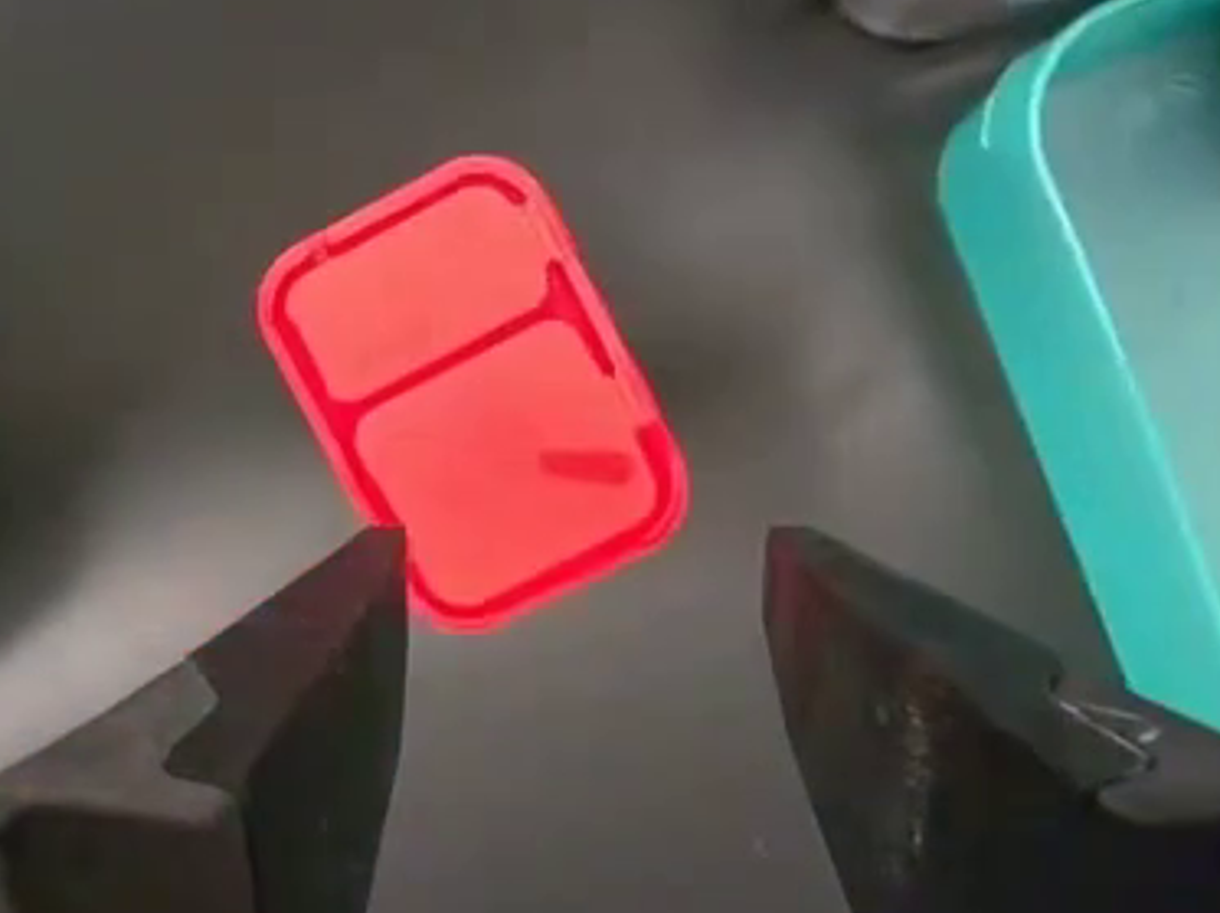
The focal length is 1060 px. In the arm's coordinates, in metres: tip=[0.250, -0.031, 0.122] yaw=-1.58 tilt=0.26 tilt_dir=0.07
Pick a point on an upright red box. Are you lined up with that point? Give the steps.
Upright red box: at (469, 391)
Spot straight below the gripper: (569, 480)
Gap right in the image ~ -0.014 m
Gap up in the image ~ 0.013 m
Image right, in the arm's axes = (cos(yaw), sin(yaw)) = (cos(-1.58), sin(-1.58)) = (-0.009, -1.000)
Image up, in the arm's axes = (-sin(yaw), cos(yaw)) = (1.000, -0.009)
Move = gap right * image right + gap up * image up = -0.014 * (-0.009, -1.000) + 0.013 * (1.000, -0.009) = (0.013, 0.014) m
New position = tip + move = (0.250, -0.031) + (0.013, 0.014) = (0.263, -0.017) m
Distance to move = sqrt(0.013**2 + 0.014**2) = 0.019 m
Lined up (within 0.02 m)? 0.019 < 0.02, so yes
